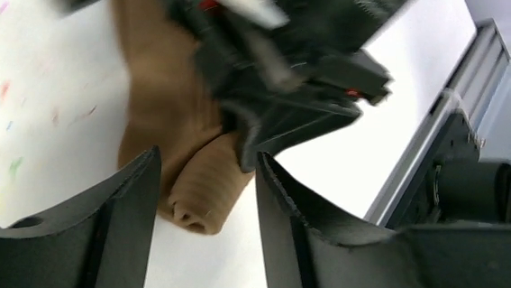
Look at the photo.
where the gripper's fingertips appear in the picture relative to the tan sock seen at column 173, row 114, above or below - below
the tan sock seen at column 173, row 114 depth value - 21.7 centimetres
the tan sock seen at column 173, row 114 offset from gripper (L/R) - left: 2.4 centimetres
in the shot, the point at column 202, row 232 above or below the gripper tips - below
